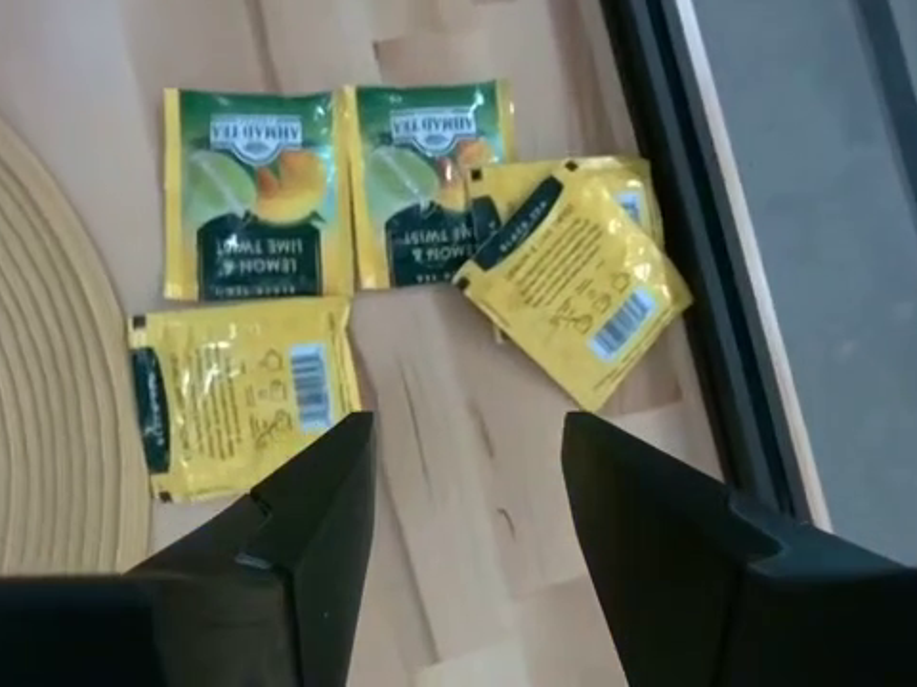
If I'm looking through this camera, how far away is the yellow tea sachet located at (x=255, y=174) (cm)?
21.8 centimetres from the camera.
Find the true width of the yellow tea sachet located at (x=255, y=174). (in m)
Something like 0.064 metres.
